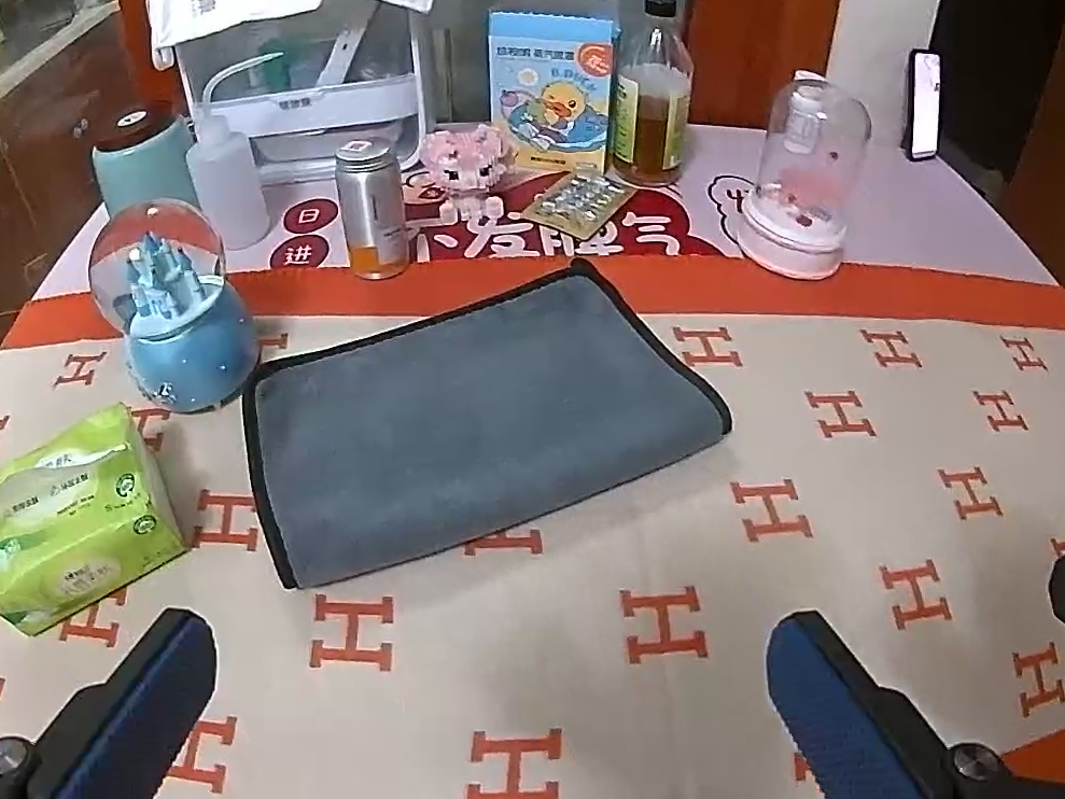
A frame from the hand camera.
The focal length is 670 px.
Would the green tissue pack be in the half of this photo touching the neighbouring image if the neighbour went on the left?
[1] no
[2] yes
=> 2
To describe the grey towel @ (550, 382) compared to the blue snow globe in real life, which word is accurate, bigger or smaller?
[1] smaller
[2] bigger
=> 2
